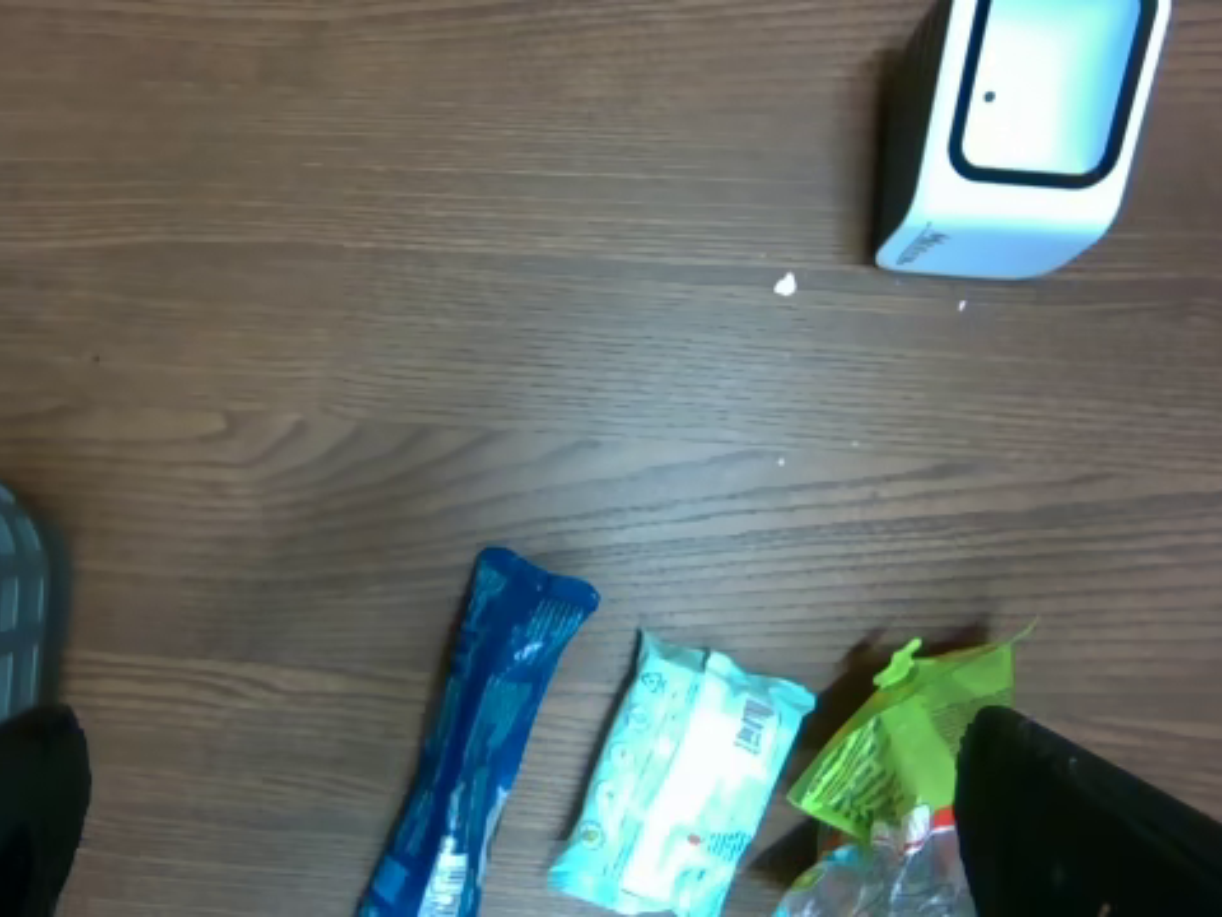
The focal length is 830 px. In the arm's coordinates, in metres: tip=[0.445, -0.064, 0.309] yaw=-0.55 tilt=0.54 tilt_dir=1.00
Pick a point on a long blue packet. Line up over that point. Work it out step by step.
Long blue packet: pixel (533, 607)
Spot straight below the gripper: (499, 587)
Gap right in the picture ~ 0.016 m
Gap up in the picture ~ -0.008 m
Picture right, in the arm's axes = (cos(yaw), sin(yaw)) = (cos(-0.55), sin(-0.55)) = (0.853, -0.523)
Picture up, in the arm's axes = (-sin(yaw), cos(yaw)) = (0.523, 0.853)
Move = gap right * picture right + gap up * picture up = 0.016 * (0.853, -0.523) + (-0.008) * (0.523, 0.853) = (0.009, -0.015) m
New position = tip + move = (0.445, -0.064) + (0.009, -0.015) = (0.454, -0.079) m
Length of the move = sqrt(0.009**2 + (-0.015)**2) = 0.017 m
Lined up already (within 0.02 m)? 0.017 < 0.02, so yes
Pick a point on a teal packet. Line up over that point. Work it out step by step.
Teal packet: pixel (706, 722)
Spot straight below the gripper: (499, 587)
Gap right in the picture ~ 0.094 m
Gap up in the picture ~ -0.059 m
Picture right, in the arm's axes = (cos(yaw), sin(yaw)) = (cos(-0.55), sin(-0.55)) = (0.853, -0.523)
Picture up, in the arm's axes = (-sin(yaw), cos(yaw)) = (0.523, 0.853)
Move = gap right * picture right + gap up * picture up = 0.094 * (0.853, -0.523) + (-0.059) * (0.523, 0.853) = (0.049, -0.099) m
New position = tip + move = (0.445, -0.064) + (0.049, -0.099) = (0.494, -0.163) m
Length of the move = sqrt(0.049**2 + (-0.099)**2) = 0.110 m
Lined up already (within 0.02 m)? 0.110 >= 0.02, so no
